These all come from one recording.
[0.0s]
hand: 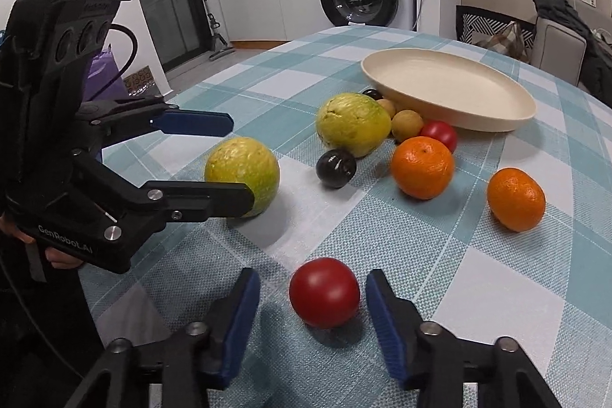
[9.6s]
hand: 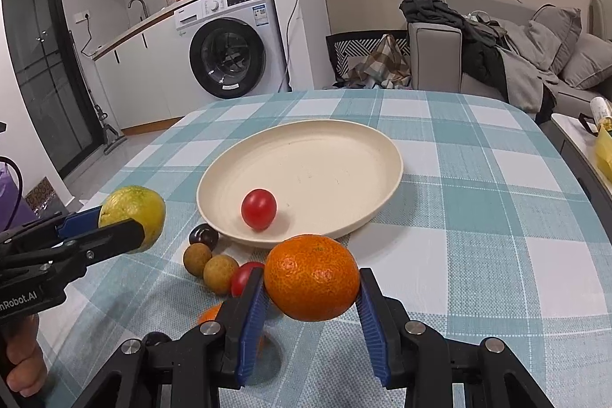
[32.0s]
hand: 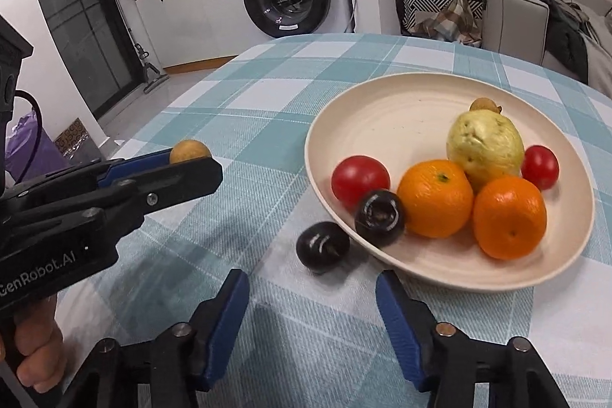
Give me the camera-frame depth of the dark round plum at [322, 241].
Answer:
13.0 centimeters
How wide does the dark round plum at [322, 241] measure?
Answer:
2.6 centimeters
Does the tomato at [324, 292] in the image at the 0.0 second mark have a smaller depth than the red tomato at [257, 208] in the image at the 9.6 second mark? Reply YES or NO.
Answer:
YES
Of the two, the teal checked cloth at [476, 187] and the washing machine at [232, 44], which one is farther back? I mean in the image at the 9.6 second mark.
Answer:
the washing machine
